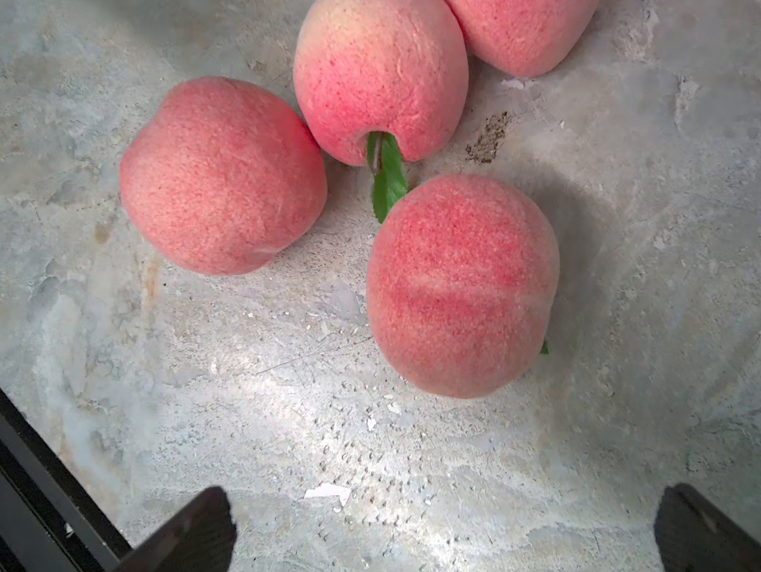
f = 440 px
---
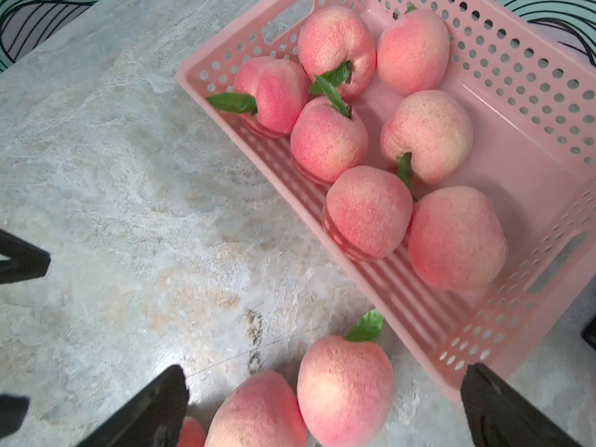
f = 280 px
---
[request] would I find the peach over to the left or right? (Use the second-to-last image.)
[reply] left
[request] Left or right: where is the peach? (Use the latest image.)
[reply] right
